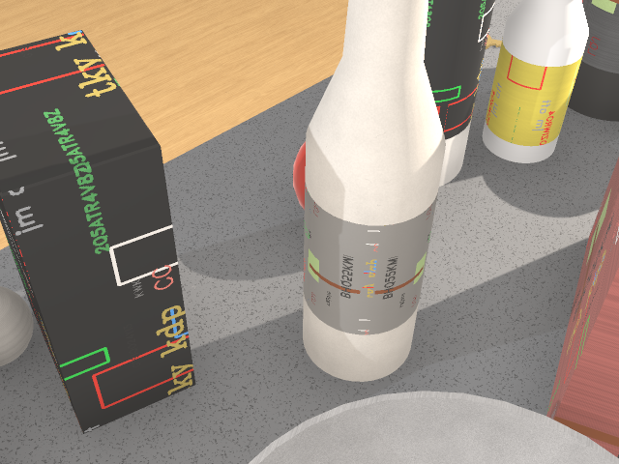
> Estimate the camera's range to the box near (91, 229). No need to be exact.
315 mm
> Estimate depth: the spot at (327, 427). No need to be exact.
328 mm
> How much larger is the depth of the spot at (503, 65) than that of the spot at (107, 329)? No need to be exact.
159 mm
